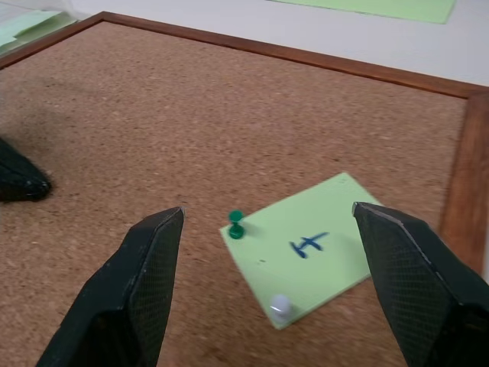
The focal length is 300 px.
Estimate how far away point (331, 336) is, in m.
0.10
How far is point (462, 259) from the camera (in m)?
0.12
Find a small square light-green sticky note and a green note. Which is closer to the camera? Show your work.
Small square light-green sticky note: at (273, 256), depth ≈ 12.7 cm
Green note: at (425, 11), depth ≈ 30.9 cm
Depths: 12.7 < 30.9
Closer: small square light-green sticky note
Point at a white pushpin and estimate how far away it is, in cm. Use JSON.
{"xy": [280, 305], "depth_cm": 11.1}
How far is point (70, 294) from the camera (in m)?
0.12
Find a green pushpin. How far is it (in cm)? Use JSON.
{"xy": [237, 231], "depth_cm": 13.4}
